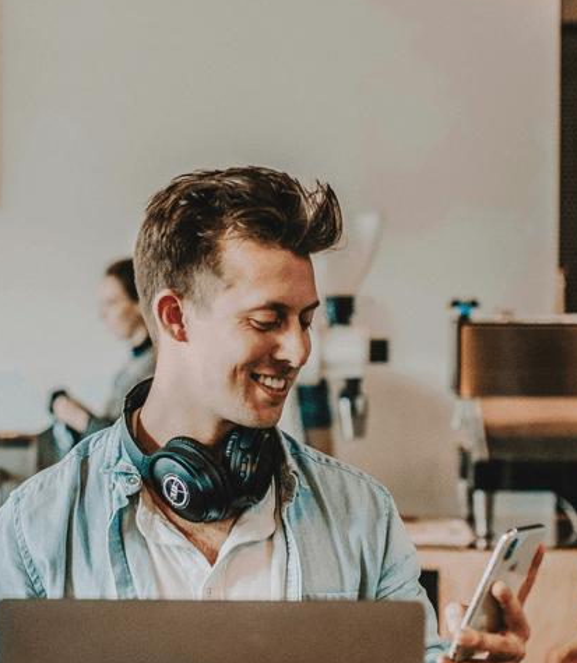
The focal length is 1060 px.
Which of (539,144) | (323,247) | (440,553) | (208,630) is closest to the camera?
(208,630)

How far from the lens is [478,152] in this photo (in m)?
3.03

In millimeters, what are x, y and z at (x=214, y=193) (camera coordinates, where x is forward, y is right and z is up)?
(1414, -98, 183)

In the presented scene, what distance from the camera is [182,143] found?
3106 millimetres

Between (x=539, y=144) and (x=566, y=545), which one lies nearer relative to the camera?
(x=566, y=545)

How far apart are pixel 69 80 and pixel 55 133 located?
158 mm

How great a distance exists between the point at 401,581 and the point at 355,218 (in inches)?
59.8

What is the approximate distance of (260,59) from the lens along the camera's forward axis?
308 cm

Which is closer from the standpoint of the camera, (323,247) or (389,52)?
(323,247)

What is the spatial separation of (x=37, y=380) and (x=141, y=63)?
97cm

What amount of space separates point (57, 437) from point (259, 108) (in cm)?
111

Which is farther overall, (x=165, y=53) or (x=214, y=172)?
(x=165, y=53)

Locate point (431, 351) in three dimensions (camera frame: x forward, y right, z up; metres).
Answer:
(3.05, 0.41, -0.06)

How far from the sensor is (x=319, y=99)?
3.07m

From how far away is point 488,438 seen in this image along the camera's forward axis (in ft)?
7.81

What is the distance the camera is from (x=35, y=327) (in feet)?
10.2

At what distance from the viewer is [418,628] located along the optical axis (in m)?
0.89

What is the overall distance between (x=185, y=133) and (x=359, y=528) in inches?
74.4

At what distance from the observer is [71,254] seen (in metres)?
3.12

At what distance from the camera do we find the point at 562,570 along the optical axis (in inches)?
91.5

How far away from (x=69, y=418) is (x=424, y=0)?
1.53m

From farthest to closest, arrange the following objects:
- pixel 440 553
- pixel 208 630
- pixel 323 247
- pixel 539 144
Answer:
pixel 539 144, pixel 440 553, pixel 323 247, pixel 208 630

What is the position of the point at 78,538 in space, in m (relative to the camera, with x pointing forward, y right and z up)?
(1.38, -0.28, -0.27)
